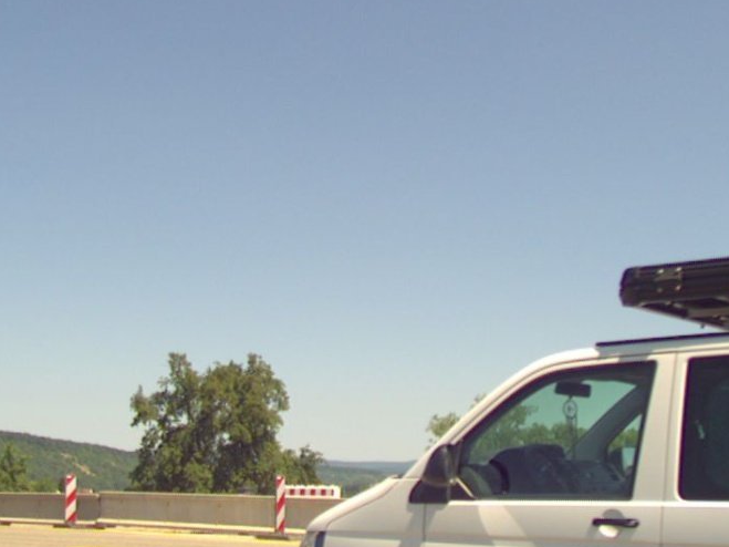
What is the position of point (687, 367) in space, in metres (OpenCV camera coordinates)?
(1.32, 0.39, 4.73)

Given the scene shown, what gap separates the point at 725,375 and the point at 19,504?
24.0 m

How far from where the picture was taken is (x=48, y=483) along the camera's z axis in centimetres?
2406

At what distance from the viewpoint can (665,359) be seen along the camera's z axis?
15.5 ft

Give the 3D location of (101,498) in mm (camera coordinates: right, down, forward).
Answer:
(-5959, 4935, 24120)

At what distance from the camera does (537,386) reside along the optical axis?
5001 mm

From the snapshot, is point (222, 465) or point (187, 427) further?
point (222, 465)

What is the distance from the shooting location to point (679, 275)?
4723 mm

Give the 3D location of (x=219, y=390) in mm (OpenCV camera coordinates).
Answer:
(-9305, 7233, 69350)

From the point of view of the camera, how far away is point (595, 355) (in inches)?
193

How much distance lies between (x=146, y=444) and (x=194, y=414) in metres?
3.66

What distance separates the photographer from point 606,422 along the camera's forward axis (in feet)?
18.2

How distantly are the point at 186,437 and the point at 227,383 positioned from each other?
4.25 meters

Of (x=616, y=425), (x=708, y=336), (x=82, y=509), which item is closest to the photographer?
(x=708, y=336)

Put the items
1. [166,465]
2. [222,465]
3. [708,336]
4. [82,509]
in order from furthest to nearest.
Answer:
[222,465], [166,465], [82,509], [708,336]

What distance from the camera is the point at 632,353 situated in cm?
483

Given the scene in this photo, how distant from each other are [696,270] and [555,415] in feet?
3.08

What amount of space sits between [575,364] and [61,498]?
20.5 metres

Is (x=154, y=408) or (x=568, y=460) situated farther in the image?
(x=154, y=408)

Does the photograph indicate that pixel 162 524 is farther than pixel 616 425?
Yes

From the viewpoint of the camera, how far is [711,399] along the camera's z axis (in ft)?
16.1

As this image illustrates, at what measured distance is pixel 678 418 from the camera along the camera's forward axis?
442cm

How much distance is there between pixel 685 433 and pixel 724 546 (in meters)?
0.45
